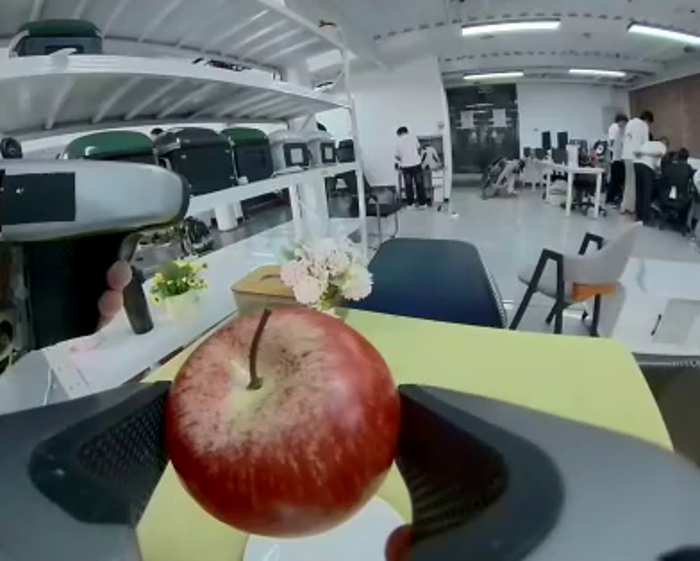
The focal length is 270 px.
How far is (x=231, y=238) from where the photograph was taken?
332.1 cm

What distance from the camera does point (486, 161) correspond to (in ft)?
18.52

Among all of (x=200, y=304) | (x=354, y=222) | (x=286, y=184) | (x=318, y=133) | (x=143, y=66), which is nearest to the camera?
(x=143, y=66)

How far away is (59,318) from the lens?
91 mm

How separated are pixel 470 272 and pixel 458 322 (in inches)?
5.73

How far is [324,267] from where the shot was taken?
1.375ft

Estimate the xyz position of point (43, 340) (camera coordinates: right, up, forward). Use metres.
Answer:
(-0.159, -0.038, 0.086)

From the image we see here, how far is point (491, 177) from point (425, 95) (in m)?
2.07

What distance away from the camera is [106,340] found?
0.62m

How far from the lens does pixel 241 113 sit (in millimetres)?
1340

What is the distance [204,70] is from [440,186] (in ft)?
15.56

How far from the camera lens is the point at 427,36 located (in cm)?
310.5

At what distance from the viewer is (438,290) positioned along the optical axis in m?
0.76

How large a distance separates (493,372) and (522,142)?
6.80 m

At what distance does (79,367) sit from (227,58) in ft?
6.12

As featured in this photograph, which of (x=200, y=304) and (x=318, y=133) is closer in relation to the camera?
(x=200, y=304)

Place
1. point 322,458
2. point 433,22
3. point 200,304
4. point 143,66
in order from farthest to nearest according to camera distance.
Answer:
point 433,22, point 200,304, point 143,66, point 322,458

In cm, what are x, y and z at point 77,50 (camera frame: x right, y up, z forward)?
(-73.1, 65.8, 34.8)

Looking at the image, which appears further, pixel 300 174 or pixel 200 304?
pixel 300 174

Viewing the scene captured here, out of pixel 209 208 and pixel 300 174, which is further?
pixel 300 174

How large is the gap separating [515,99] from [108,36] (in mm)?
6902

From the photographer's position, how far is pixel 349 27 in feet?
8.74

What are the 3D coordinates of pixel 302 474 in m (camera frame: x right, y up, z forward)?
(-0.009, -0.048, 0.059)
